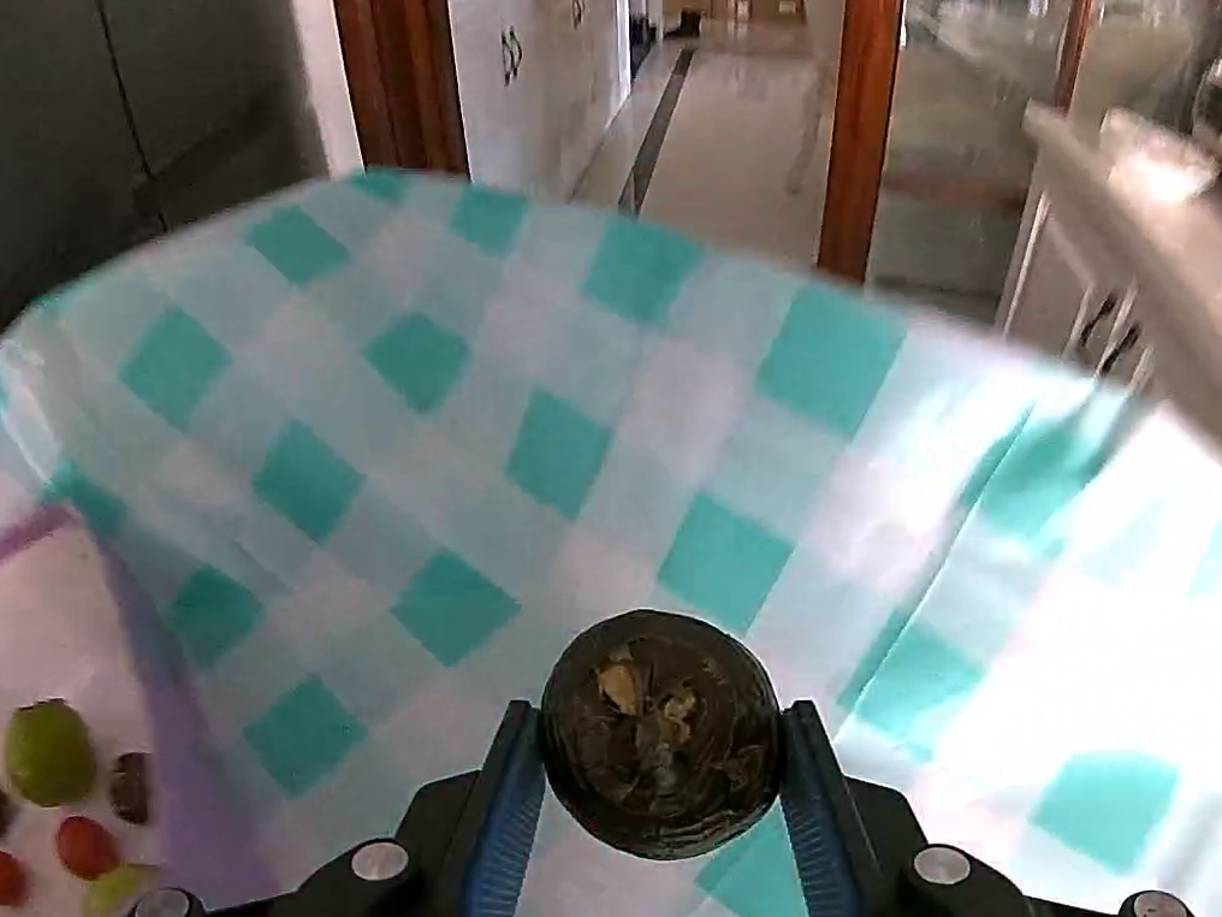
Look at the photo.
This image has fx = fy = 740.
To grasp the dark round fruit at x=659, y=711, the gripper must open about 4 centimeters.
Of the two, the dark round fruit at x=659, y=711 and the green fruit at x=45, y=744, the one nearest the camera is the dark round fruit.
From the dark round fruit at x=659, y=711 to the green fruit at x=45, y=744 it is 38 centimeters.
